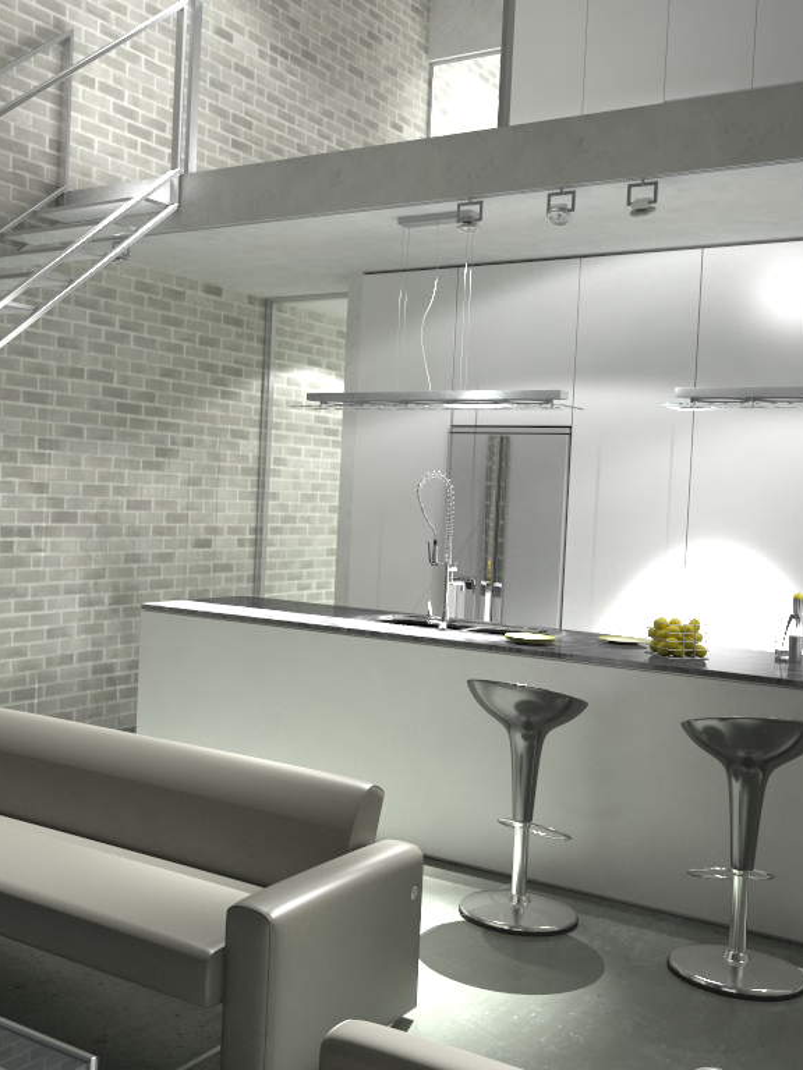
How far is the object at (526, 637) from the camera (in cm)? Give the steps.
Edge pixels: (504, 636), (555, 639)
Real size ≈ 22.0 cm
Size in pixels = √((555 - 504)² + (639 - 636)²) = 51 px
Focal length ≈ 1240 px
Distance from the camera = focal length · real size / size in pixels = 1240 · 22.0 / 51 = 534.9 cm
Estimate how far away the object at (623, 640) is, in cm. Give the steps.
Edge pixels: (599, 639), (647, 642)
Real size ≈ 21.6 cm
Size in pixels = √((647 - 599)² + (642 - 639)²) = 48 px
Distance from the camera = focal length · real size / size in pixels = 1240 · 21.6 / 48 = 558.0 cm
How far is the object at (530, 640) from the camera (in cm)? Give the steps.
Edge pixels: (505, 637), (555, 641)
Real size ≈ 21.8 cm
Size in pixels = √((555 - 505)² + (641 - 637)²) = 50 px
Distance from the camera = focal length · real size / size in pixels = 1240 · 21.8 / 50 = 540.6 cm
